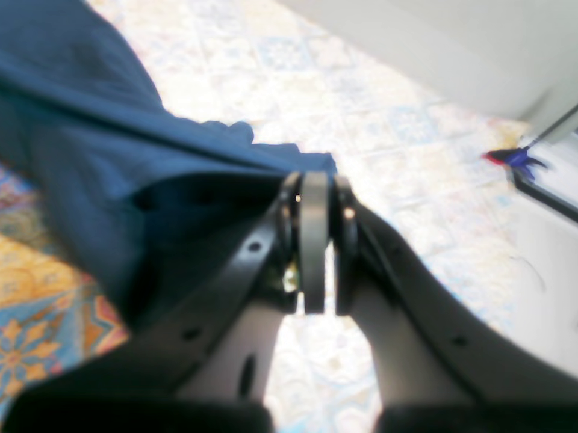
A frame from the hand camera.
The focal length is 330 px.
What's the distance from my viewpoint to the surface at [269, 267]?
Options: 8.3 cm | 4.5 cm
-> 8.3 cm
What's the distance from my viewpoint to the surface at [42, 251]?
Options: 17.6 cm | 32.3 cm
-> 32.3 cm
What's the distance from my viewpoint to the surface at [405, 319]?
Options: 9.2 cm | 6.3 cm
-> 6.3 cm
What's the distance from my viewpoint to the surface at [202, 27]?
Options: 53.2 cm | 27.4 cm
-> 53.2 cm
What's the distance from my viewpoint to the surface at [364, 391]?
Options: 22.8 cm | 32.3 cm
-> 32.3 cm
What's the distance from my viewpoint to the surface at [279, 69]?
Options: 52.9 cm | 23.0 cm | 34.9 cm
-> 52.9 cm
